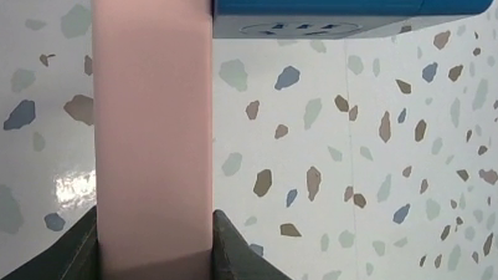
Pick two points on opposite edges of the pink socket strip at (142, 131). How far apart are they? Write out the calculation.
Actual span ≈ 2.5 cm
Endpoints: (96, 132), (210, 130)
Apparent span = √((210 − 96)² + (132 − 130)²) = 114 px
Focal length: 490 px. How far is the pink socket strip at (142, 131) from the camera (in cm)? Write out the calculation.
Depth = focal length × actual span / apparent span = 490 × 2.5 / 114 = 10.7 cm
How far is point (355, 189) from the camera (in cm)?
31.4
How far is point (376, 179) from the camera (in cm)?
32.5
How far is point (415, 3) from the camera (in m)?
0.099
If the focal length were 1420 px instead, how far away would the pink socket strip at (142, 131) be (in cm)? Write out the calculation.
Depth = focal length × actual span / apparent span = 1420 × 2.5 / 114 = 31.1 cm
